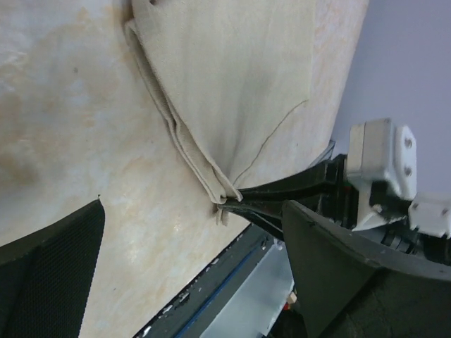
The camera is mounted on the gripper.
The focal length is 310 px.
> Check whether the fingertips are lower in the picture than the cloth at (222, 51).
Yes.
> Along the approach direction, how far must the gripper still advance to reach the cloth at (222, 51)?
The cloth at (222, 51) is 6.0 inches ahead.
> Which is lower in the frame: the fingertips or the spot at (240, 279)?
In the frame, the spot at (240, 279) appears lower than the fingertips.
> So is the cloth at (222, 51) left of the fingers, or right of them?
Easy: right.
